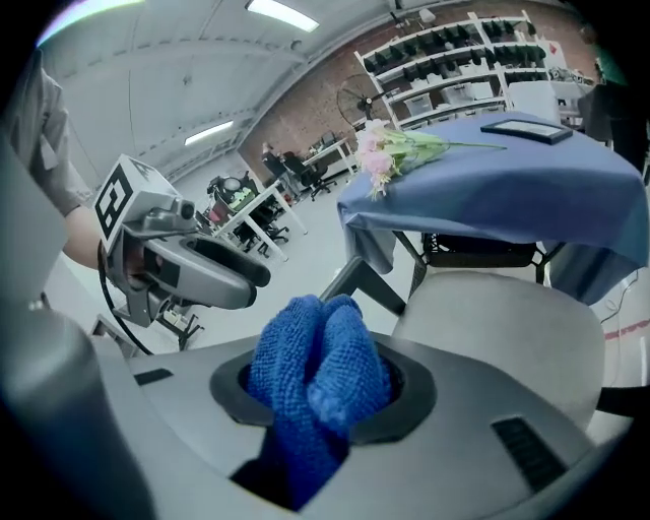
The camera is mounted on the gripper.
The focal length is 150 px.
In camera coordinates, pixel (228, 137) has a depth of 3.4 meters.
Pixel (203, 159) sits 3.4 meters from the camera.
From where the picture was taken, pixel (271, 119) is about 3.2 meters away.
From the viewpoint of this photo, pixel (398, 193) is 0.2 meters away.
